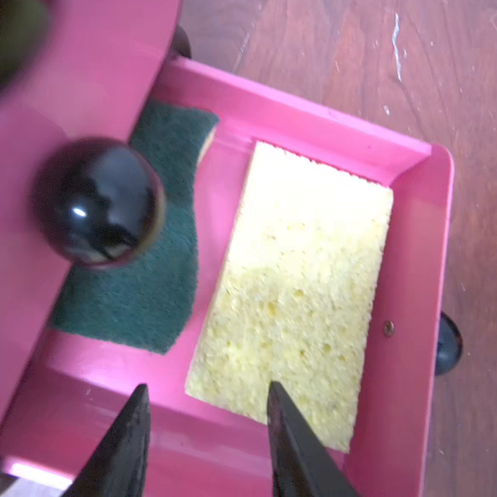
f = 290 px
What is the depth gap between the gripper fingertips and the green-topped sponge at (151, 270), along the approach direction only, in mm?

44mm

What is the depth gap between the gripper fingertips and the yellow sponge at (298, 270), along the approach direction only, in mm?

55mm

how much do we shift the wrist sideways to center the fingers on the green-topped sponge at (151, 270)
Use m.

0.027m to the left

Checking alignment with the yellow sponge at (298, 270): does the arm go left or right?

Right

